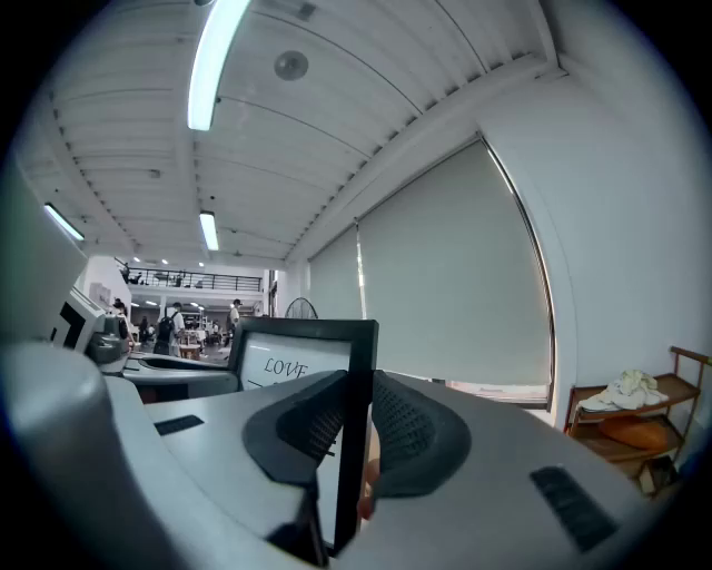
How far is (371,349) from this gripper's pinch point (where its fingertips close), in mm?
19

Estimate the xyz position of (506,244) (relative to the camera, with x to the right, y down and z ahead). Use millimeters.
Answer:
(1167, -320, 1057)

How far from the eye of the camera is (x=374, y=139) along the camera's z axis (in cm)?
163.1

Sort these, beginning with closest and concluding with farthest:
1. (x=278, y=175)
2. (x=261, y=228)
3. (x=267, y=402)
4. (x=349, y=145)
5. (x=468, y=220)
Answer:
1. (x=267, y=402)
2. (x=468, y=220)
3. (x=349, y=145)
4. (x=278, y=175)
5. (x=261, y=228)

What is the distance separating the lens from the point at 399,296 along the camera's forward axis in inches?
73.76

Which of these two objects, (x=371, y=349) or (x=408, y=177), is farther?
(x=408, y=177)

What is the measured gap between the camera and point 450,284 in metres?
1.433

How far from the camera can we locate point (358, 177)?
6.848ft

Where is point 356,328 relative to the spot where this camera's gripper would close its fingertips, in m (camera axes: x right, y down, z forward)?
(0.006, -0.022, 0.012)

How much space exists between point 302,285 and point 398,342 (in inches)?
108.42

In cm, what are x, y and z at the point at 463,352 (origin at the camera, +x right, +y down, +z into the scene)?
(91.2, 58.3, 127.3)

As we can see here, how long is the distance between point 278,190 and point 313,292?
219.1 cm

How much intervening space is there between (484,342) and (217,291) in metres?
5.840

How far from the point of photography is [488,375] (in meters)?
1.070

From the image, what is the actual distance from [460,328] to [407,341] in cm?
58.9

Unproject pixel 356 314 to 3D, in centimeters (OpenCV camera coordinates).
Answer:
(-2.1, 43.7, 247.7)

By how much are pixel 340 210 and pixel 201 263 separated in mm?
3840

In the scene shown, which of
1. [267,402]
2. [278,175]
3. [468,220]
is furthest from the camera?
[278,175]

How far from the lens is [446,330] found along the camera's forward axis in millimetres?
1419

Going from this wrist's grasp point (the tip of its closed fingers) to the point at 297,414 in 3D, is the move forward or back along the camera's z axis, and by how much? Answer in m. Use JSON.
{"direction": "back", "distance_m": 0.043}

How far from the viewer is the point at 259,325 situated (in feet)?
0.504

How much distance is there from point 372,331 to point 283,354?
0.269ft

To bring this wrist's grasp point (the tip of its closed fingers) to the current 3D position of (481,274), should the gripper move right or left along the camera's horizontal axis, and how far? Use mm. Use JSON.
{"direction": "right", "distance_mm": 1024}

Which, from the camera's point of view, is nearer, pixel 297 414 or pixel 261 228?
pixel 297 414

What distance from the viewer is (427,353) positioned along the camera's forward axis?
5.051ft

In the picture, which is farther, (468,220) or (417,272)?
(417,272)

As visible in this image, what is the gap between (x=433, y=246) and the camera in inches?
62.36
